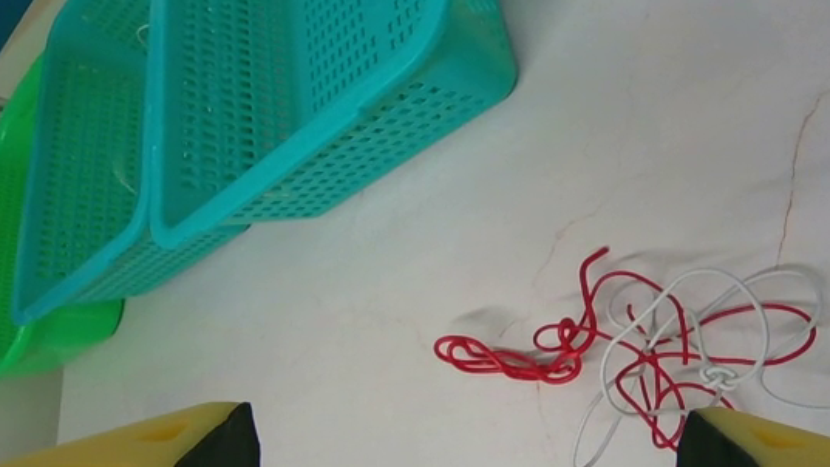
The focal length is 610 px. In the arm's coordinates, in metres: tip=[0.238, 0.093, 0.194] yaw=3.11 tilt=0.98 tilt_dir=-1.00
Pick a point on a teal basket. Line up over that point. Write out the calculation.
Teal basket: at (329, 34)
Spot straight below the gripper: (778, 413)
Offset right in the picture: about -0.288 m
Offset up in the picture: about 0.279 m
Picture right, in the arm's axes = (cos(yaw), sin(yaw)) = (cos(3.11), sin(3.11)) = (-1.000, 0.032)
Picture up, in the arm's axes = (-sin(yaw), cos(yaw)) = (-0.032, -1.000)
Move = offset right * picture right + offset up * picture up = -0.288 * (-1.000, 0.032) + 0.279 * (-0.032, -1.000) = (0.279, -0.288) m
New position = tip + move = (0.238, 0.093) + (0.279, -0.288) = (0.517, -0.195) m
Distance to move = sqrt(0.279^2 + (-0.288)^2) = 0.401 m
Lined up before the move (within 0.02 m)? 0.401 >= 0.02, so no
